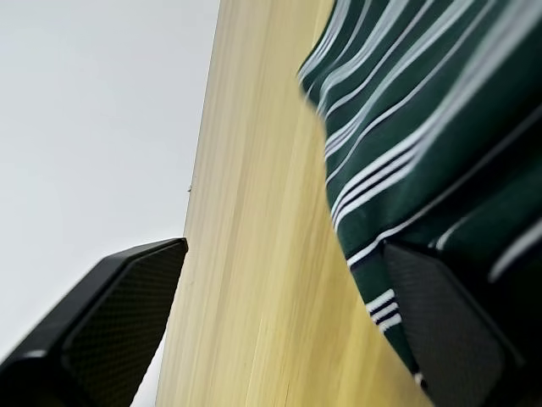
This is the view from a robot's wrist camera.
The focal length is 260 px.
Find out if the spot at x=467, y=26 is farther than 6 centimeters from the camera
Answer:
Yes
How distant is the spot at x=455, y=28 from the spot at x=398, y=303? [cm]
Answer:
9.4 centimeters
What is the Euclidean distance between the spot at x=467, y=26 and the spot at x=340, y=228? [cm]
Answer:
8.2 centimeters
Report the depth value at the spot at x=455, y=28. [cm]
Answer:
8.6 centimeters
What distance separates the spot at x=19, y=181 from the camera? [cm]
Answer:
55.0 centimeters
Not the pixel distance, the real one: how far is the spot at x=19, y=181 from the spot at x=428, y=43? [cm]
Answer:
76.4 centimeters
